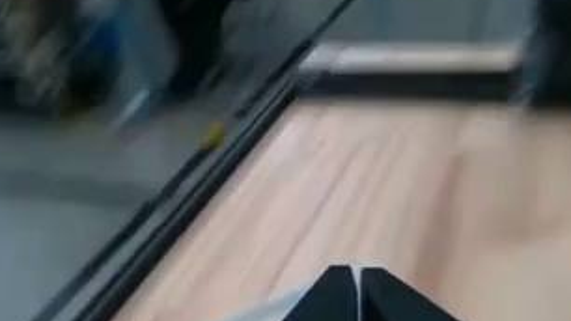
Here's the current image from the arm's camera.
Prompt: How much farther than the point at x=79, y=181 is the point at x=189, y=107 from the camera in metres? Leave out the unit.
Response: 0.47

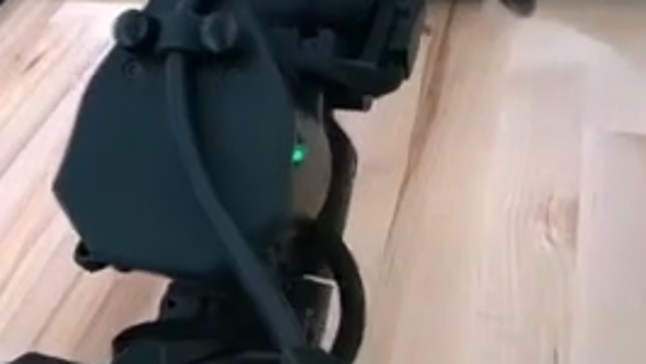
Prompt: How much farther than the point at x=404, y=357 is the point at x=455, y=192 from the camera in metres? Leave out the unit.
Response: 0.09

